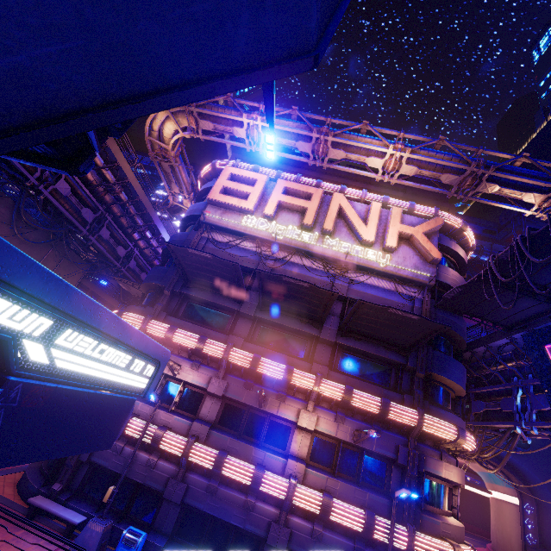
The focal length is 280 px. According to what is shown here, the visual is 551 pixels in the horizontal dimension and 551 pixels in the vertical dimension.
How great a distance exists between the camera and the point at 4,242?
80.9 inches

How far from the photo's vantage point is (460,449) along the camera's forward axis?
46.0 ft

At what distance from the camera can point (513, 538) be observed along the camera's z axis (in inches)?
1356

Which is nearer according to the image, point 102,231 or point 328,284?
point 328,284

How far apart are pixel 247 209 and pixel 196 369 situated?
10.4m

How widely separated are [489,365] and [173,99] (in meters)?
23.2

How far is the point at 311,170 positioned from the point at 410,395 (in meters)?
19.7

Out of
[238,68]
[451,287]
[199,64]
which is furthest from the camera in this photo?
[451,287]

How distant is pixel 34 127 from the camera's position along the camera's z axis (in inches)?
104

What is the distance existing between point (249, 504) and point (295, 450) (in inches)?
118

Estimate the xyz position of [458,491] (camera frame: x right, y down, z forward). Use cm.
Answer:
(987, 1169, 1494)

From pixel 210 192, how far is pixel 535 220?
2666 inches

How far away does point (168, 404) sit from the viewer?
49.5 feet

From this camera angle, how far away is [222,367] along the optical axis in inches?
590

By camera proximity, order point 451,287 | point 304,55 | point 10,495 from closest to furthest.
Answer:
1. point 304,55
2. point 10,495
3. point 451,287

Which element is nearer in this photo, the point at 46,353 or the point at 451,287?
the point at 46,353

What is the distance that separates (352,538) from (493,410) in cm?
1247

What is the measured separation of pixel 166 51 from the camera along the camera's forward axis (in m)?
2.67

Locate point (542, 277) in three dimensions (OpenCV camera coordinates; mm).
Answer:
(11616, 71, 12012)

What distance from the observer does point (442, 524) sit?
1246 centimetres

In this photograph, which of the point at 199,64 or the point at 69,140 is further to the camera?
the point at 69,140

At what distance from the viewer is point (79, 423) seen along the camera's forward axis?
11.2 feet

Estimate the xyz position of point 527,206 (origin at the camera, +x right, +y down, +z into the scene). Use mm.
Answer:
(49781, -13657, 54621)
